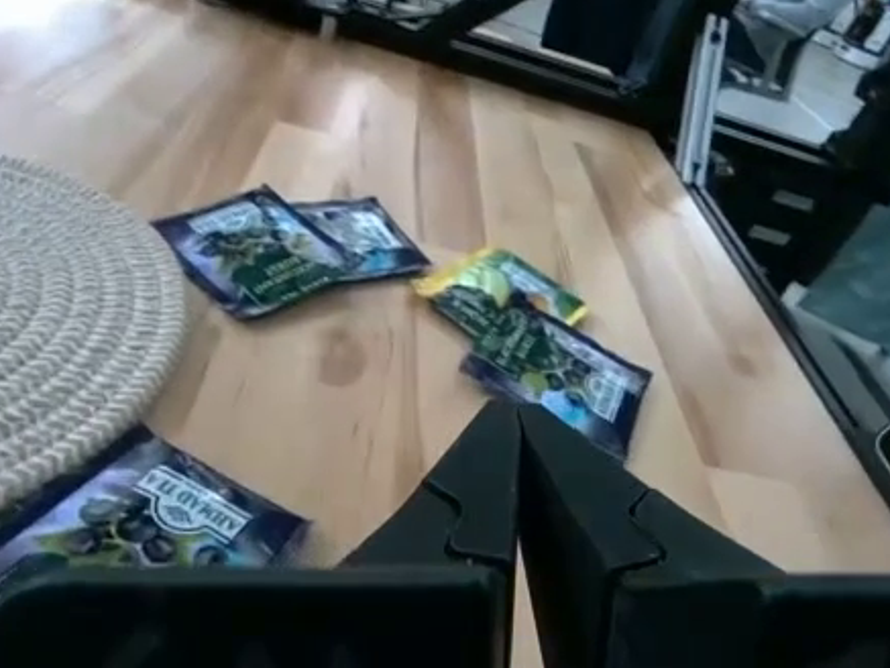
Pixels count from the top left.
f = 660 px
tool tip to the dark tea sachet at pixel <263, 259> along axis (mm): 178
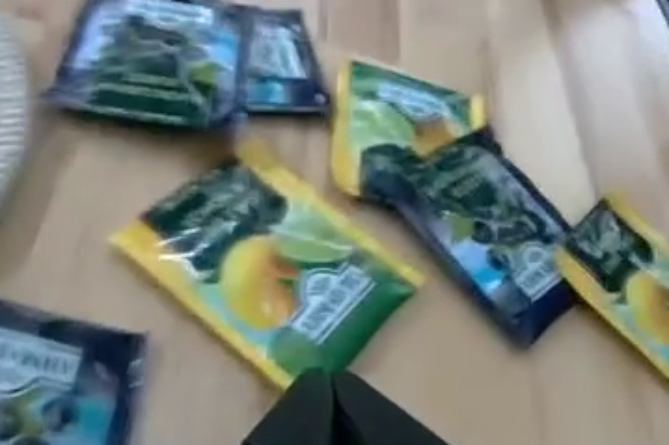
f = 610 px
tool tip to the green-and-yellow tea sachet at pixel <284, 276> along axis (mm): 80
